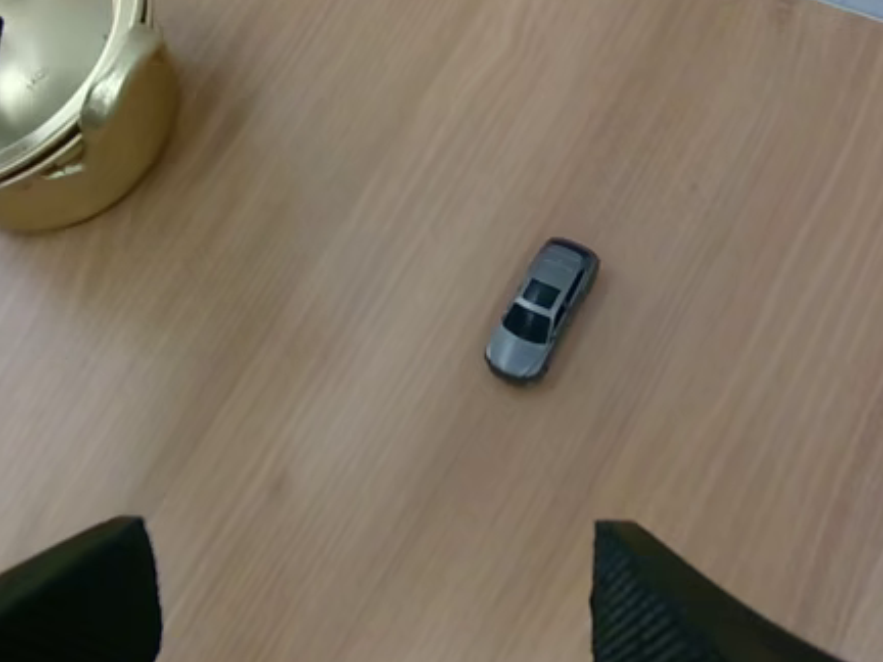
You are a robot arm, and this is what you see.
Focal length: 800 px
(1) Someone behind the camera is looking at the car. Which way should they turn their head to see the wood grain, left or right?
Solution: right
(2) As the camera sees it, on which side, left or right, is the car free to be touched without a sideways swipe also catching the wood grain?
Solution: left
